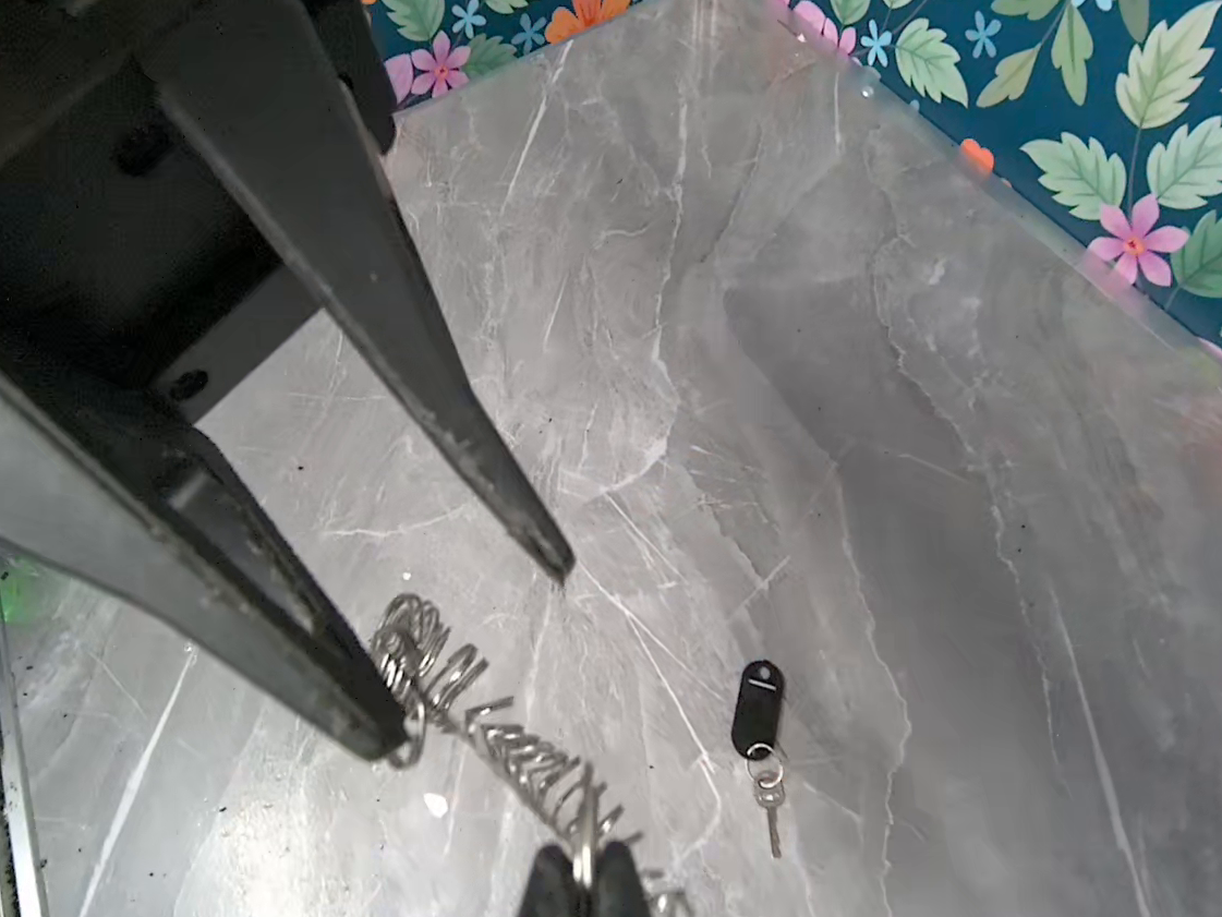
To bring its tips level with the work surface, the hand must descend 29.1 cm.
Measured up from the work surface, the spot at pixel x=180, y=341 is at 30.4 cm.
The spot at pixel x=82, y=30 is 35.0 cm above the work surface.
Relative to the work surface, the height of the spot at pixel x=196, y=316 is 30.6 cm.
